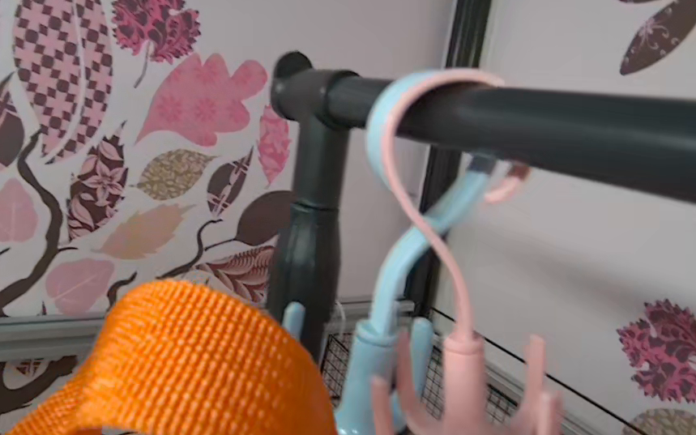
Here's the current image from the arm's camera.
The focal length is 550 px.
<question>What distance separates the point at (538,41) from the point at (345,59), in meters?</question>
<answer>0.219</answer>
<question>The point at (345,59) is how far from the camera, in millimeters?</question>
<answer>643</answer>
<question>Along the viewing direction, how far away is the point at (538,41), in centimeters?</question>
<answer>64.3</answer>
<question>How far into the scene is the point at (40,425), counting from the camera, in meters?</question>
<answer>0.125</answer>
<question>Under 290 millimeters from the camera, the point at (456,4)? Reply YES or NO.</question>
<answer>NO</answer>
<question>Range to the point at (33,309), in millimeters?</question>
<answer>510</answer>
